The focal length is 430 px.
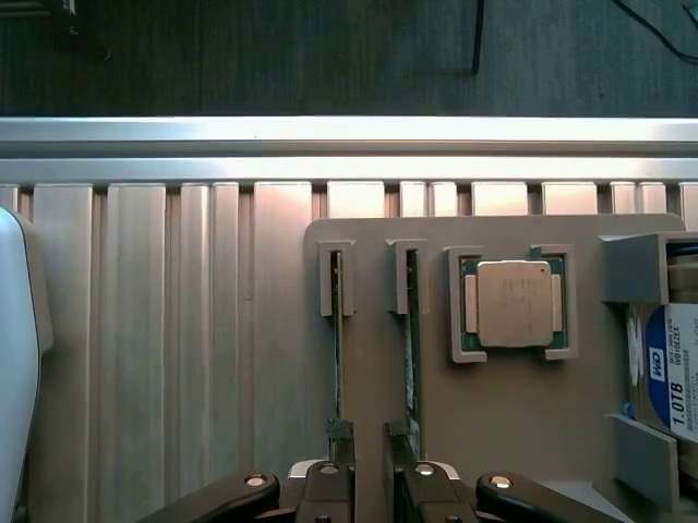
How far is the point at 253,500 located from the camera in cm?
9.4

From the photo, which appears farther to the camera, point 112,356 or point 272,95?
point 272,95

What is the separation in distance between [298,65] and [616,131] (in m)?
1.007

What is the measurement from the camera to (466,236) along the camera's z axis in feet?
0.753

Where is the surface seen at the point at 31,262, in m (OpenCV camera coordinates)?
(-0.150, -0.002, 0.201)

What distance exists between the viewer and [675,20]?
1.177 m

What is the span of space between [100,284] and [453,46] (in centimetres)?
115.3

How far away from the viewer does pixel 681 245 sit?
0.631 ft

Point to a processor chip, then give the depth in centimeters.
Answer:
[515,304], 21.3 centimeters

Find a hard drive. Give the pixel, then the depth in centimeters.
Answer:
(671, 376), 19.3 centimeters

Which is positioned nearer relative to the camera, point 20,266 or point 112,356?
point 20,266

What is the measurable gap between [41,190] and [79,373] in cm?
10.2

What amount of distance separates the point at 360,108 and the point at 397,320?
0.981 metres

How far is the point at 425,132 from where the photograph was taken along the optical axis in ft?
0.789

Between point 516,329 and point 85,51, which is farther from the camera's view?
point 85,51

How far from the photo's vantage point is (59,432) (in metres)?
0.227

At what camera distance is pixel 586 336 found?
22.8 centimetres

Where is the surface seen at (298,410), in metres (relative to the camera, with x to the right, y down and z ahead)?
(-0.026, 0.076, 0.228)

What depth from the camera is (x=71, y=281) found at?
0.231 metres
